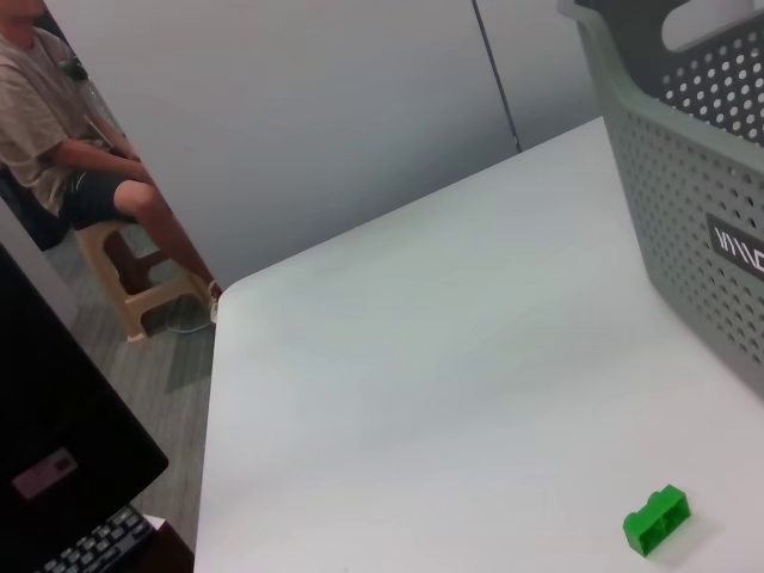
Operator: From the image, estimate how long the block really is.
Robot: About 3.4 centimetres.
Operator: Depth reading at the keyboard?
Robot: About 76.8 centimetres.
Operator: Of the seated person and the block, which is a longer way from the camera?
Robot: The seated person.
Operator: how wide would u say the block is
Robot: About 1.7 centimetres.
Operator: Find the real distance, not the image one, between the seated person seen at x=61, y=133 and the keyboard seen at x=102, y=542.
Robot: About 163.9 centimetres.
